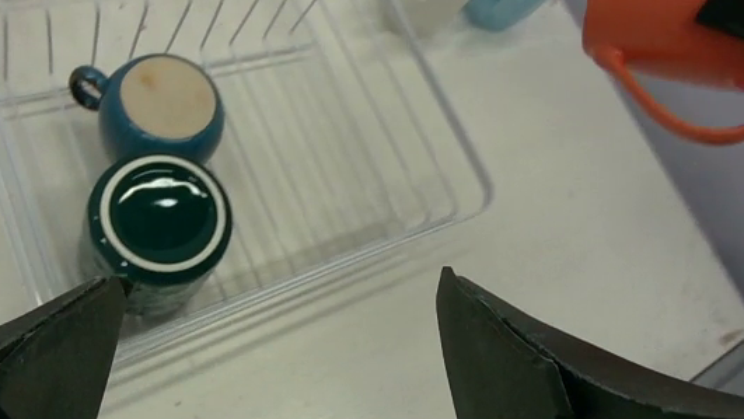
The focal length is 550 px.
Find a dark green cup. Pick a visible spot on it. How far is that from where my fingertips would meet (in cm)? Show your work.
Where the fingertips would meet: pixel (274, 310), depth ≈ 14.8 cm
Dark green cup: pixel (160, 219), depth ≈ 30.5 cm
Forward = object depth - fingertip depth = 30.5 - 14.8 = 15.7 cm
Right of the fingertips ≈ -7.2 cm
Down from the fingertips ≈ -2.5 cm
Straight-line distance = sqrt(forward^2 + right^2 + down^2) = sqrt(15.7^2 + (-7.2)^2 + (-2.5)^2) = 17.5 cm
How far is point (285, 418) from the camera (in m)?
0.399
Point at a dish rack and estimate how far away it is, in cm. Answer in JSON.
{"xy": [343, 160], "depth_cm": 49.4}
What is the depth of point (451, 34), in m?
0.600
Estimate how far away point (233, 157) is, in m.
0.456
